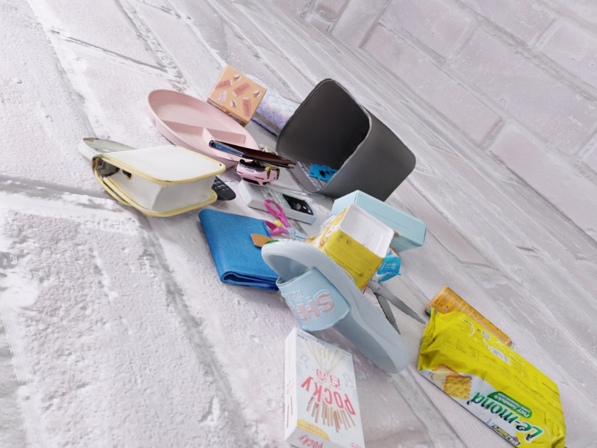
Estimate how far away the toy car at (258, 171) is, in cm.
95.9
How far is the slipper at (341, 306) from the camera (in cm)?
71.4
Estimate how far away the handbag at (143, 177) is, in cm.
79.2
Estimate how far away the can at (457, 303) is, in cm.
96.3
